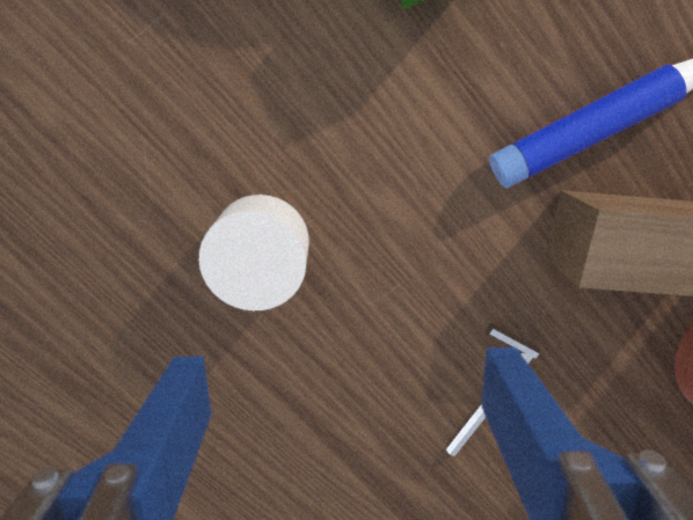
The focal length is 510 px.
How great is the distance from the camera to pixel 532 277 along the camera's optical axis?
10.52 inches

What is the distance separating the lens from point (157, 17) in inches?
8.65

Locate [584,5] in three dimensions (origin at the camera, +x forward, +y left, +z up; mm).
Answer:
(223, -104, 112)

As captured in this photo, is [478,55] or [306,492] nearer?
[478,55]

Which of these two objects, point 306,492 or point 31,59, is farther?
point 306,492

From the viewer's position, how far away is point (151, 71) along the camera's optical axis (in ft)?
0.745

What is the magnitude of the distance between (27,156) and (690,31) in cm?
30.9

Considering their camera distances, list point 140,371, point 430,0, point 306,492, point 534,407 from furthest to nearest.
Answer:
point 306,492 → point 140,371 → point 430,0 → point 534,407

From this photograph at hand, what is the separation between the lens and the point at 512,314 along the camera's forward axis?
0.901ft

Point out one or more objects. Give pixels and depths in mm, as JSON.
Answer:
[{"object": "hex key", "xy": [478, 415], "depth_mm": 291}, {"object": "marker", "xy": [598, 121], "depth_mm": 224}, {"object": "cap", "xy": [255, 253], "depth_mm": 225}, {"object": "block", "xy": [633, 243], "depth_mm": 221}]

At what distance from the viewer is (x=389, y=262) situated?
0.860 ft

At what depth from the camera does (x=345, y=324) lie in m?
0.274

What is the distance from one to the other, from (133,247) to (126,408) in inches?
3.86

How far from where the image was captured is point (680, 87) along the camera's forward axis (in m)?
0.219

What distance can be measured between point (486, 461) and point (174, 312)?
0.664ft

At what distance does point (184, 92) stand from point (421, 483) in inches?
10.16

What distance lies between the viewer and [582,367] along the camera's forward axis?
28.7 centimetres

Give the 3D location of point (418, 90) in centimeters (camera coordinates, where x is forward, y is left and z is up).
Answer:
(23.3, -3.3, 7.8)
